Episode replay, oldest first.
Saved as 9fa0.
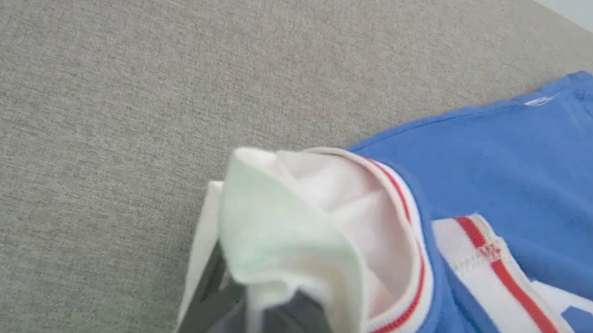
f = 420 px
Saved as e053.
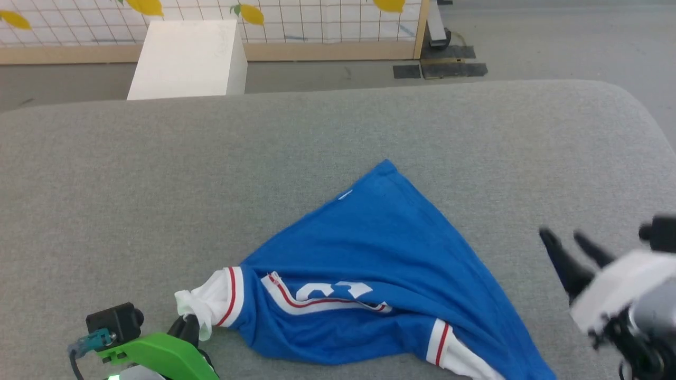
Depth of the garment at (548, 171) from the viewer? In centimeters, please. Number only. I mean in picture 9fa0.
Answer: 25.6
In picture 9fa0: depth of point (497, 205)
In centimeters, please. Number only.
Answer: 22.6
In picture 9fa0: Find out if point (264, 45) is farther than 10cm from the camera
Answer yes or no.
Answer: Yes.
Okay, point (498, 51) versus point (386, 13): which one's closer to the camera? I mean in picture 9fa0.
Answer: point (386, 13)
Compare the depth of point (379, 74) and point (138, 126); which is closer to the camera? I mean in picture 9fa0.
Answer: point (138, 126)
